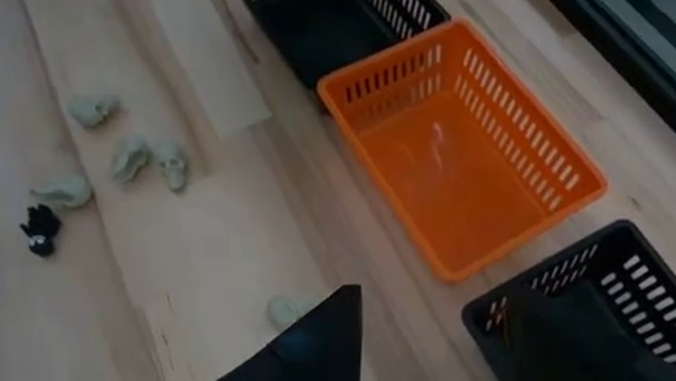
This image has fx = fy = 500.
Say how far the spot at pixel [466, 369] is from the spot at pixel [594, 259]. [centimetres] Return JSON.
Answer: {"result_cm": 10.1}
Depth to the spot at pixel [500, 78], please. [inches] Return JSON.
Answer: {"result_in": 12.8}
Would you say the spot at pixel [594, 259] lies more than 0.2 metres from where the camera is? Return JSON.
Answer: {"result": true}
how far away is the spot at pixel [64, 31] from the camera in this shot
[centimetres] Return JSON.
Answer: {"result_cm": 43.2}
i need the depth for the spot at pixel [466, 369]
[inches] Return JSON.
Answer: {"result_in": 11.3}
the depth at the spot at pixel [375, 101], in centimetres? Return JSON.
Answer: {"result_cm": 35.2}
